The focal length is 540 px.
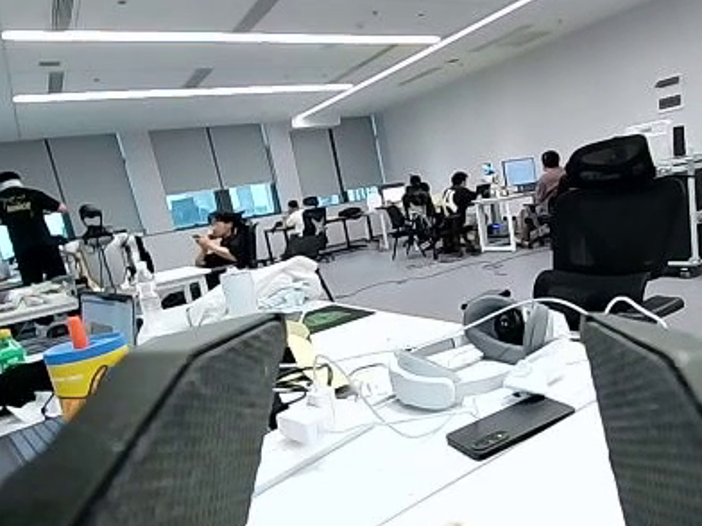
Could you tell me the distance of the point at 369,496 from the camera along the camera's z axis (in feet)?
1.933

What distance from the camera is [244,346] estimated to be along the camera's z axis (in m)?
0.085

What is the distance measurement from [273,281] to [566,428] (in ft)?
4.037

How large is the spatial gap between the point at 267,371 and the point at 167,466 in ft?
0.091

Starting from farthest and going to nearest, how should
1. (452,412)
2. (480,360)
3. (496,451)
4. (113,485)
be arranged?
(480,360)
(452,412)
(496,451)
(113,485)

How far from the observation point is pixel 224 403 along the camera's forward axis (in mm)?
79

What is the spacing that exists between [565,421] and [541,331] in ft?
0.679

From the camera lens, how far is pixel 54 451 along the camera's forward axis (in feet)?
0.203

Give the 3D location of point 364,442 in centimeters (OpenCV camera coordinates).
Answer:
(1.9, 24.2, 72.0)

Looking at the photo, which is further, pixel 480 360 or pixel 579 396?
pixel 480 360

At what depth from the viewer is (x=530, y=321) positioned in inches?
32.27

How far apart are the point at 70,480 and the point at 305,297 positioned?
1722mm

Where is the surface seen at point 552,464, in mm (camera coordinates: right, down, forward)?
(218, 219, 554)

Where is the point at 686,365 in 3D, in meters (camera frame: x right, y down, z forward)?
(0.042, 0.013, 0.062)

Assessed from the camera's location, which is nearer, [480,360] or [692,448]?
[692,448]

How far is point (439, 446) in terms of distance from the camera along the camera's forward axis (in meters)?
0.659

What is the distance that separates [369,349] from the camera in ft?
3.704

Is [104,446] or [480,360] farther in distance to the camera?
[480,360]

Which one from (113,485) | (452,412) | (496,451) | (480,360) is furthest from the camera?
(480,360)

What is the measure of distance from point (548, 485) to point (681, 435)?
52.8cm

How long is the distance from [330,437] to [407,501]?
183 millimetres

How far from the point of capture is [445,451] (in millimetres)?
645

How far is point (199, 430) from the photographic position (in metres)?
0.073
